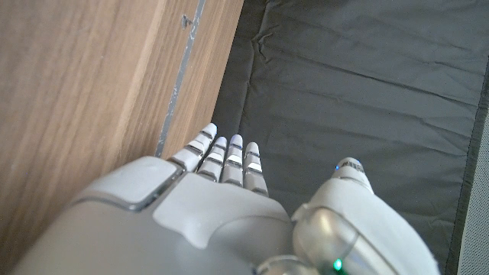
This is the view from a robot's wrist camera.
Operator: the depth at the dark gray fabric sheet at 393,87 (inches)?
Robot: 21.0 inches.
